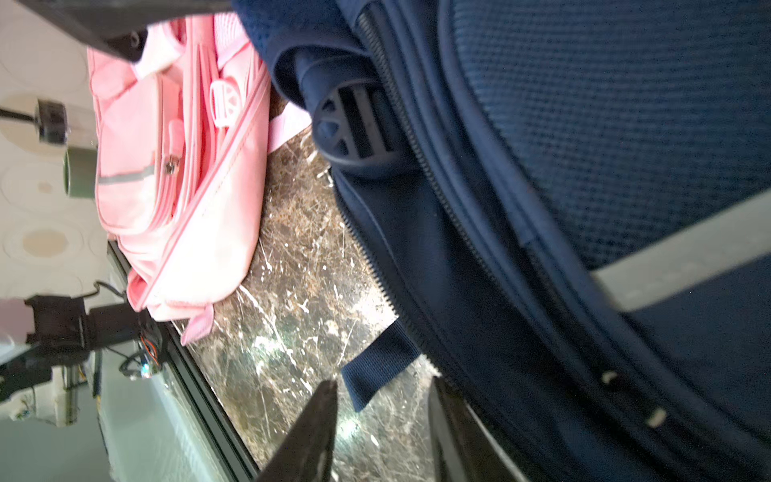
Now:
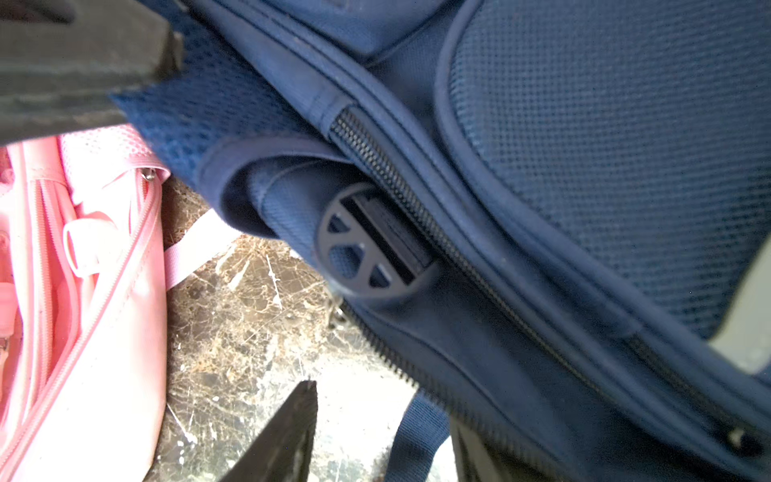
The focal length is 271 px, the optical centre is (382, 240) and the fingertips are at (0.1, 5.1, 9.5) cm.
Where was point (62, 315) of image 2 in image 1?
[206, 153]
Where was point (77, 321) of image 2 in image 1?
[213, 159]
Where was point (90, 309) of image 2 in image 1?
[220, 151]
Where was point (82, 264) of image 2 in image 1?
[218, 116]
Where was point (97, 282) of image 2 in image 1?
[226, 133]
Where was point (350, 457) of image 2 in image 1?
[362, 321]
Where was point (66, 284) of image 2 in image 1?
[210, 130]
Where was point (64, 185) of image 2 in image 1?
[213, 52]
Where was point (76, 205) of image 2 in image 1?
[219, 69]
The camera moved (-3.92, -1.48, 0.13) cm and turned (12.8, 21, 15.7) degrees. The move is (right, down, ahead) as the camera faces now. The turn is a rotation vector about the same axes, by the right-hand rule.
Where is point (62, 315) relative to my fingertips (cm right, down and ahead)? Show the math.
In image 1: (206, 153)
Lens distortion: small
Without the rotation = (206, 153) rotated by (-12.8, -21, -15.7) degrees = (3, 280)
Parallax in x = 3 - 62 = -59 px
Pixels from centre = 3 - 382 = -379 px
Depth = (focal length * move right - pixels from centre * move ahead) / parallax = (271 * (-3.92) - (-379) * 0.13) / (-59) = (-1062.32 - (-49.27)) / (-59) = -1013.05 / (-59) = 17.2 cm
Right of the camera: about -20.5 cm
Down from the camera: about 4.4 cm
Offset = (right, down, depth) - fingertips = (-20.5, 4.4, 17.2) - (0.1, 5.1, 9.5) = (-20.6, -0.7, 7.7) cm
Would the fingertips close on that exact spot? no
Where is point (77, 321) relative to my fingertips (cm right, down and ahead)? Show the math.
In image 1: (213, 159)
Lens distortion: small
Without the rotation = (213, 159) rotated by (-12.8, -21, -15.7) degrees = (17, 285)
Parallax in x = 17 - 77 = -60 px
Pixels from centre = 17 - 382 = -365 px
Depth = (focal length * move right - pixels from centre * move ahead) / parallax = (271 * (-3.92) - (-365) * 0.13) / (-60) = (-1062.32 - (-47.45)) / (-60) = -1014.87 / (-60) = 16.9 cm
Right of the camera: about -19.1 cm
Down from the camera: about 4.7 cm
Offset = (right, down, depth) - fingertips = (-19.1, 4.7, 16.9) - (0.1, 5.1, 9.5) = (-19.2, -0.4, 7.4) cm
Would the fingertips close on that exact spot? no
